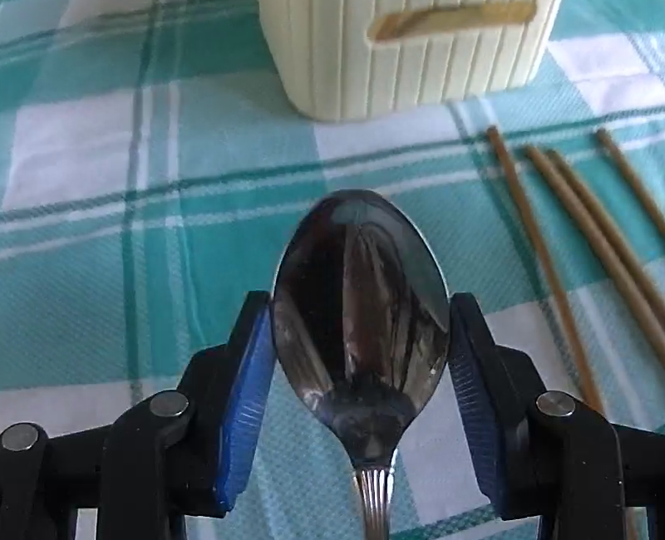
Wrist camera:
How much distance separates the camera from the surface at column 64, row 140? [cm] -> 25.9 centimeters.
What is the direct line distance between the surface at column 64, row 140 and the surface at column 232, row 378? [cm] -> 23.3 centimeters.
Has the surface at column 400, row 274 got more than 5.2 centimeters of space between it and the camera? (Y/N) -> Y.
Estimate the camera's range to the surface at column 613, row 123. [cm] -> 27.1 centimeters.
